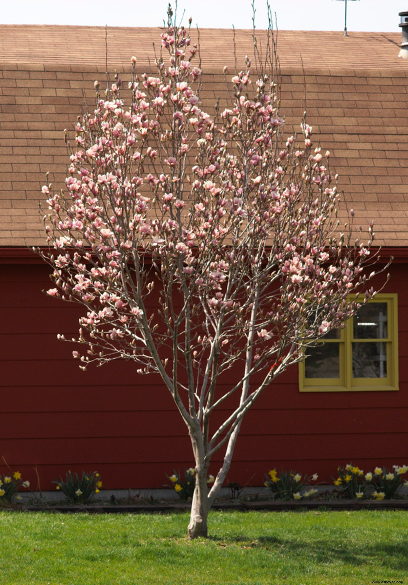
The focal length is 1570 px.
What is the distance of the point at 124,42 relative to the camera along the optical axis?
89.4 feet

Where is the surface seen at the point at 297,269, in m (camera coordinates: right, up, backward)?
(0.78, 0.19, -13.06)

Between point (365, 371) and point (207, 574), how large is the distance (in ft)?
25.3

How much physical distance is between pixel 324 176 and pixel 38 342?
5441 mm

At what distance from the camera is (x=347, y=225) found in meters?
19.7

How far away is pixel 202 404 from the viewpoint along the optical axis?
569 inches

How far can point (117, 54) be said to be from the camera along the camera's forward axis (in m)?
25.6

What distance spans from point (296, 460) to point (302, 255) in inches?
229

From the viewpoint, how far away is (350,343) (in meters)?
19.7

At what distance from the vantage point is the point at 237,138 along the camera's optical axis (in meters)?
14.8

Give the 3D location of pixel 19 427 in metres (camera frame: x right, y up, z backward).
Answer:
(-2.17, -1.60, -18.47)

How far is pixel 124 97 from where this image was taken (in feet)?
70.2

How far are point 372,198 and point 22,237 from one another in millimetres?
4843

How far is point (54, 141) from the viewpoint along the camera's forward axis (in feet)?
67.1

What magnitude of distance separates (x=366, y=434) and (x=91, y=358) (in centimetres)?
361

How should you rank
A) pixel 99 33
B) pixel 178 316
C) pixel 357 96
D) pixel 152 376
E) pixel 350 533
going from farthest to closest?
pixel 99 33 → pixel 357 96 → pixel 152 376 → pixel 350 533 → pixel 178 316

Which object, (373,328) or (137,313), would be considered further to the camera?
(373,328)

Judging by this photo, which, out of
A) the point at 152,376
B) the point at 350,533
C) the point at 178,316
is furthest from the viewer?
the point at 152,376

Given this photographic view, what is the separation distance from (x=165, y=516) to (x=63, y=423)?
242 centimetres

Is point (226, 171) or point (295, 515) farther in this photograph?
point (295, 515)

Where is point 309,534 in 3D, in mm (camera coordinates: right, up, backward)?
(1018, -2346, -15164)

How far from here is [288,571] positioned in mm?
12844

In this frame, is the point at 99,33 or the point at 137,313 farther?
the point at 99,33
